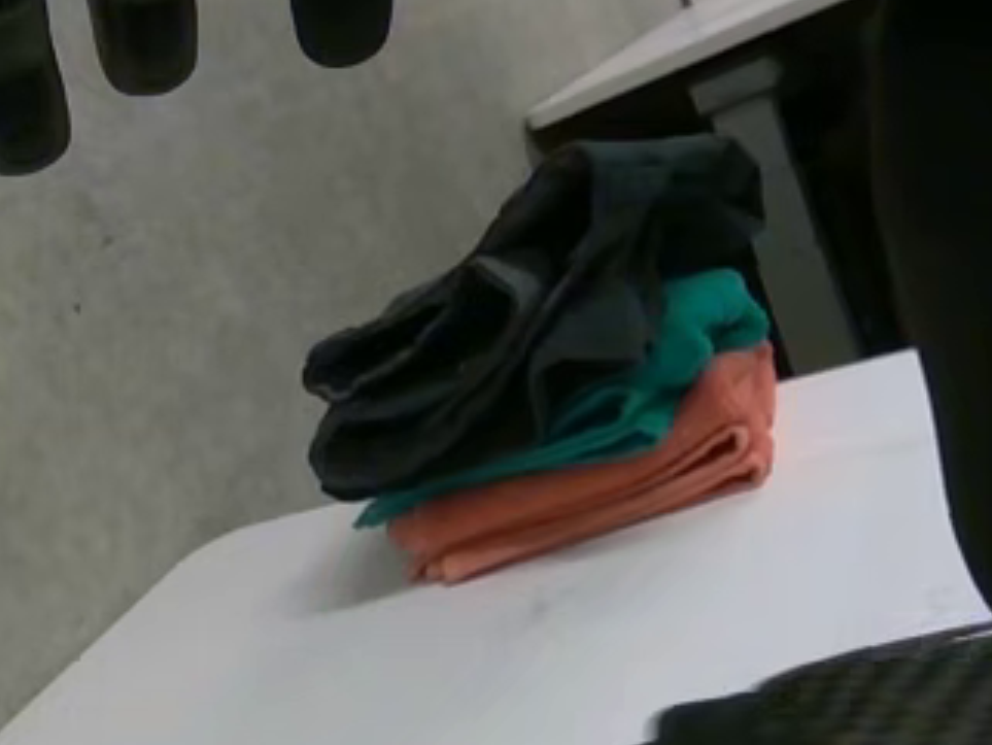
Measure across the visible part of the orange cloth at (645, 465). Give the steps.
Actual size ≈ 21.2 cm
Edge pixels: (421, 579), (774, 401)
Size in pixels = √((774 - 421)² + (579 - 401)²) = 395 px
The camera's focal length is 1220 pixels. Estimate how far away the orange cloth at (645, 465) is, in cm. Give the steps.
Depth = focal length · actual size / size in pixels = 1220 · 21.2 / 395 = 65.5 cm
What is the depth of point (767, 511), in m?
0.585
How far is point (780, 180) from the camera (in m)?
1.625
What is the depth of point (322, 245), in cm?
123.3
